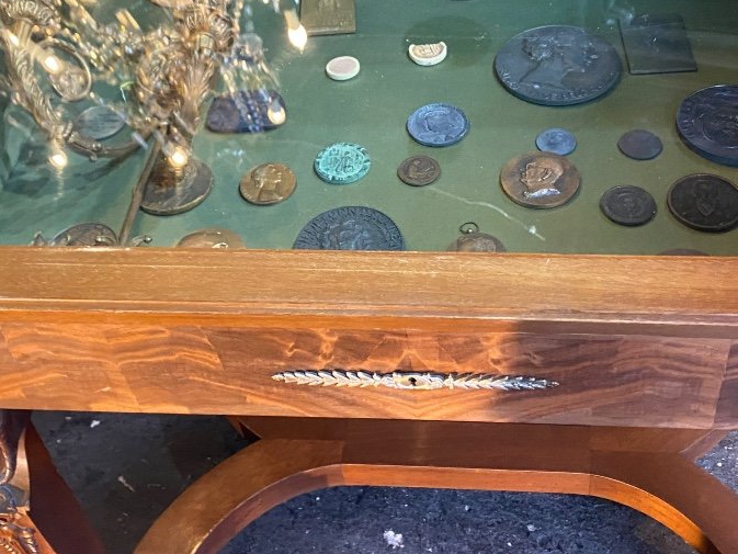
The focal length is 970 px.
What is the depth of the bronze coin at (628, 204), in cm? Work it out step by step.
Edge pixels: (598, 205), (657, 205)
Physical span ≈ 6.5 cm
Span in the image = 657 - 598 = 59 px
Distance = focal length × physical span / span in the image = 970 × 6.5 / 59 = 106.9 cm
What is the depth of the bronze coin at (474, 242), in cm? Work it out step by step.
Edge pixels: (449, 247), (504, 248)
Physical span ≈ 5.6 cm
Span in the image = √((504 - 449)² + (248 - 247)²) = 55 px
Distance = focal length × physical span / span in the image = 970 × 5.6 / 55 = 98.8 cm
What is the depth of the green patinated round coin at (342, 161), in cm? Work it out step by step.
Edge pixels: (313, 163), (371, 163)
Physical span ≈ 6.9 cm
Span in the image = 371 - 313 = 58 px
Distance = focal length × physical span / span in the image = 970 × 6.9 / 58 = 115.4 cm
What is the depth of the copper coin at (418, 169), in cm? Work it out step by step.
Edge pixels: (396, 171), (440, 171)
Physical span ≈ 5.1 cm
Span in the image = 440 - 396 = 44 px
Distance = focal length × physical span / span in the image = 970 × 5.1 / 44 = 112.4 cm
